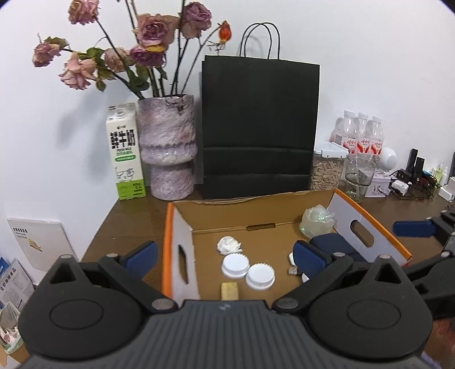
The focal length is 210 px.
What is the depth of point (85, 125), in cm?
50.2
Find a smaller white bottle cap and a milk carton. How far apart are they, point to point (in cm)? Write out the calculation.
Smaller white bottle cap: at (236, 264), depth: about 29.8 cm
Milk carton: at (121, 123), depth: about 42.3 cm
Offset in the image plane: about 36.2 cm
Depth offset = 42.3 - 29.8 = 12.5 cm
Straight-line distance = sqrt(offset in the image plane^2 + depth offset^2) = sqrt(36.2^2 + 12.5^2) = 38.3 cm
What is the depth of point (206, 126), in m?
0.432
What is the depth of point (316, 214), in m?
0.346
